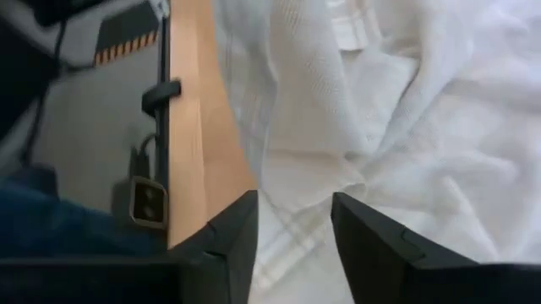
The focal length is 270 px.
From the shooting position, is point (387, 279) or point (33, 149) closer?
point (387, 279)

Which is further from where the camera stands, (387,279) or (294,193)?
(294,193)

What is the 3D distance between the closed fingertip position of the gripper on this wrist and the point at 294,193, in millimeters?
114

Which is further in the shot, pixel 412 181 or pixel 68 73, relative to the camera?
pixel 68 73

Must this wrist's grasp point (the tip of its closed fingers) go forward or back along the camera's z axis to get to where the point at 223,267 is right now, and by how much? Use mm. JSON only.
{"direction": "back", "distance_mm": 54}

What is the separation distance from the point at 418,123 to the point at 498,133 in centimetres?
5.8

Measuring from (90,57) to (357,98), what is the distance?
2247 millimetres

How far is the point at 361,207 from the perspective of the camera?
9.0cm

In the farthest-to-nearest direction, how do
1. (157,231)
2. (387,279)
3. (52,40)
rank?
(52,40) > (157,231) > (387,279)

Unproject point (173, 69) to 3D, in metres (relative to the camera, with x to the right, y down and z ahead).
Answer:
(-0.134, -0.115, 0.373)

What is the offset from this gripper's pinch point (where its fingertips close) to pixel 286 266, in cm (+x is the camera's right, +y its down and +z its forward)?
(0.2, 7.7, 12.2)

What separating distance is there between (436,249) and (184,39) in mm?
411

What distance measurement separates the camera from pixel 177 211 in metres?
0.285

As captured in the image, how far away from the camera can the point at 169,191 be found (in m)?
0.298

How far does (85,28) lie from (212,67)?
2.350 m

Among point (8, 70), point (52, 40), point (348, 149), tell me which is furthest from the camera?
point (52, 40)

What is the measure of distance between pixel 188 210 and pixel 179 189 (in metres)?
0.027

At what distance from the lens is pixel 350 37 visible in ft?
0.898

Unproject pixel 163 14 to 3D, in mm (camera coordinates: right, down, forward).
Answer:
(-169, -217, 426)

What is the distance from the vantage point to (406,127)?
0.781 feet

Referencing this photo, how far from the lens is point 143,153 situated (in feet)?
0.979

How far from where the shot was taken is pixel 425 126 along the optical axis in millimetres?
239

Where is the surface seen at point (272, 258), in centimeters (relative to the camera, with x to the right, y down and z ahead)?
(0.1, 9.2, 23.7)

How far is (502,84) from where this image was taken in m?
0.233

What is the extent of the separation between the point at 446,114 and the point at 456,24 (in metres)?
0.096

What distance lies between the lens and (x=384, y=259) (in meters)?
0.066

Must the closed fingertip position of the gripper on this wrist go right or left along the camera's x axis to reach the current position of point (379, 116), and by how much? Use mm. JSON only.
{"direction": "right", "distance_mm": 76}
